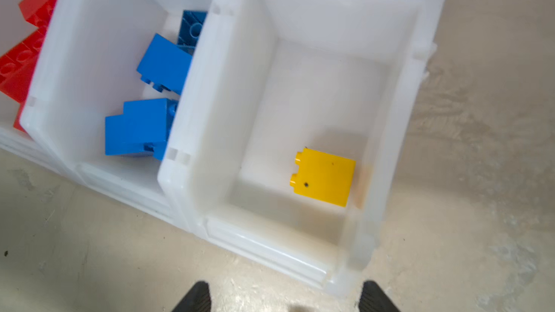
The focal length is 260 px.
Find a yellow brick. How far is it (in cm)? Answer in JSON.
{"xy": [320, 180], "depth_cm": 18.1}
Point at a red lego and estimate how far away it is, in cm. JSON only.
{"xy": [37, 5], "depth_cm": 23.0}
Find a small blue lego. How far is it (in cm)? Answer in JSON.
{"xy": [165, 63], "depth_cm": 23.3}
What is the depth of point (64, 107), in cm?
19.0
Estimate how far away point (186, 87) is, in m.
0.158
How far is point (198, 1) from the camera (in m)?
0.209
